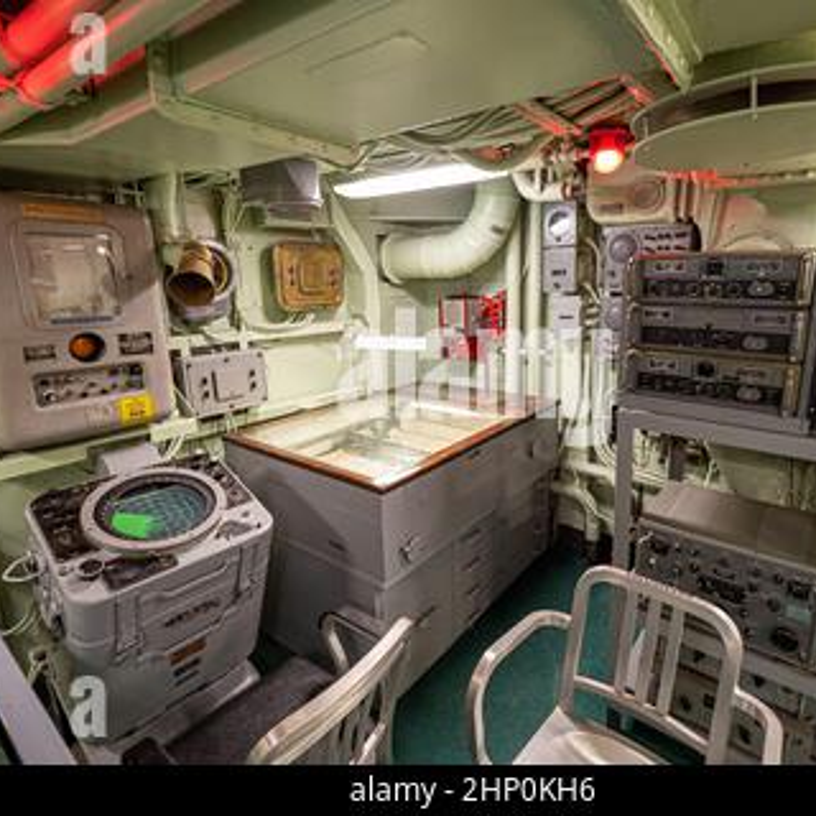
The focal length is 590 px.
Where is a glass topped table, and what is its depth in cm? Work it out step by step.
Position in the image: (386, 434)
Endpoints: (230, 439), (536, 411)
Apparent span = √((536 − 230)² + (439 − 411)²) = 307 px
Actual span ≈ 114.5 cm
Distance from the camera = focal length × actual span / apparent span = 590 × 114.5 / 307 = 220.0 cm
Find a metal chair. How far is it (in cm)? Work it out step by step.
Position in the image: (628, 679)
Endpoints: (467, 689), (740, 671)
Apparent span = √((740 − 467)² + (689 − 671)²) = 274 px
Actual span ≈ 56.9 cm
Distance from the camera = focal length × actual span / apparent span = 590 × 56.9 / 274 = 122.5 cm
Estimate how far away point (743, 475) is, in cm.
187.3
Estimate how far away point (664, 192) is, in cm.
196.5
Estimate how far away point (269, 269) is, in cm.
219.0
